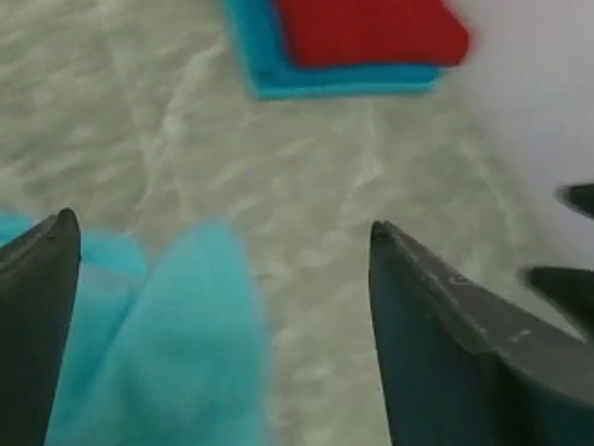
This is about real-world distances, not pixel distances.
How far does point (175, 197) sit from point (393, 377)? Approximately 16.9 in.
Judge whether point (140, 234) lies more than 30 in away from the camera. no
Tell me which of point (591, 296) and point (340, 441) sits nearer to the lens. Point (591, 296).
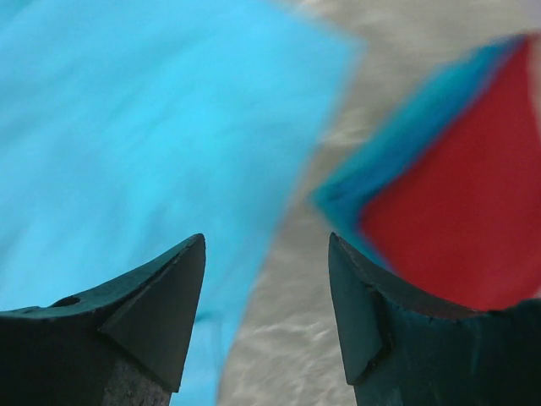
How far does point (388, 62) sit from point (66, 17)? Approximately 9.2 in.
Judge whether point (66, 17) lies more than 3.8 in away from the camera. yes
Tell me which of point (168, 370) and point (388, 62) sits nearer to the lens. Point (168, 370).
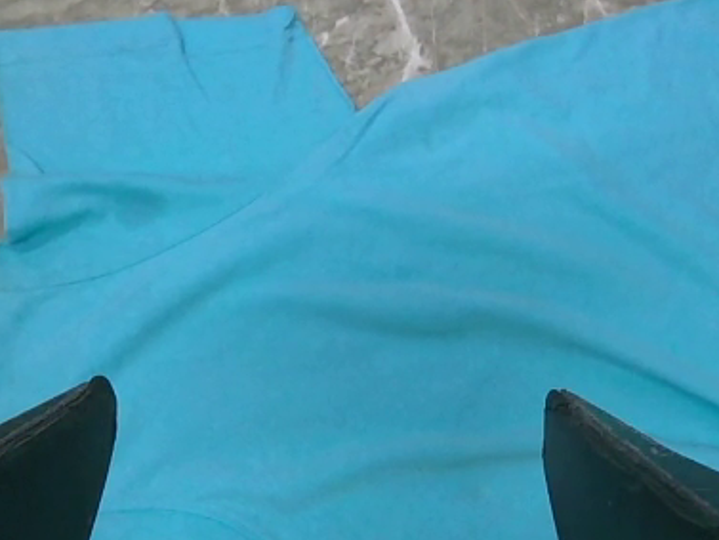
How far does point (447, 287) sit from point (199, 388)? Approximately 5.1 in.
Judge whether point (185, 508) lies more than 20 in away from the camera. no
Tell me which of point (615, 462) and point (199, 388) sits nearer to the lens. Point (615, 462).
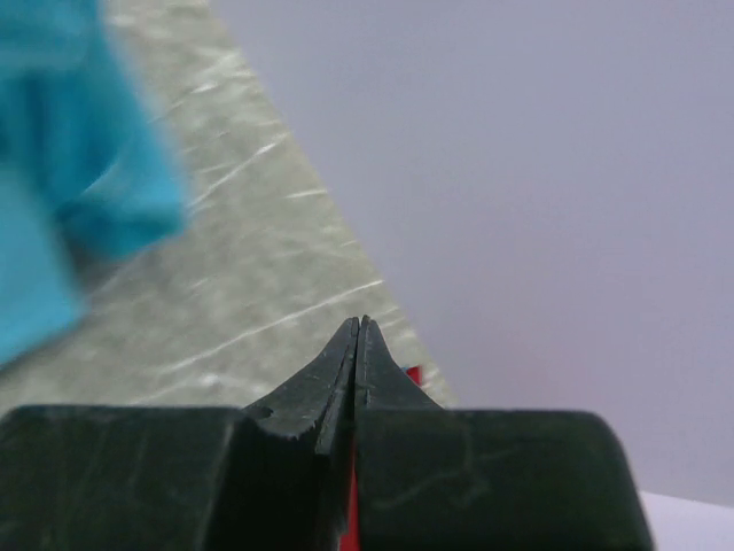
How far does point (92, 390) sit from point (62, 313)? Approximately 3.1 in.
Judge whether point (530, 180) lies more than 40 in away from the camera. no
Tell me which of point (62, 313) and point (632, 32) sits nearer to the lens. Point (632, 32).
